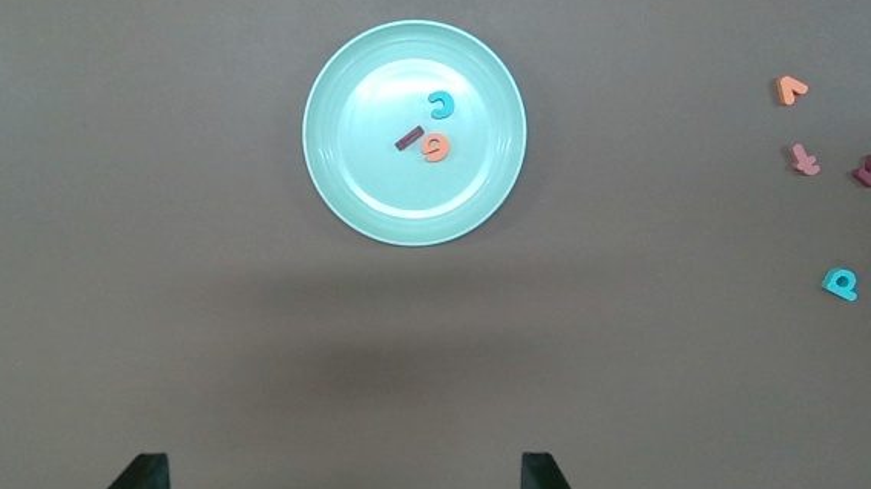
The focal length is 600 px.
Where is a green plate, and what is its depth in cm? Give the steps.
Location: (396, 196)
Endpoints: (414, 20), (414, 244)
Span in pixels = 244 − 20 = 224 px
True span ≈ 19.6 cm
Depth = focal length × true span / span in pixels = 600 × 19.6 / 224 = 52.5 cm
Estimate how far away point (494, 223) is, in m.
0.56
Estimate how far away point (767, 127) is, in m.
0.54
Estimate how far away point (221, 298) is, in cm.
58.0
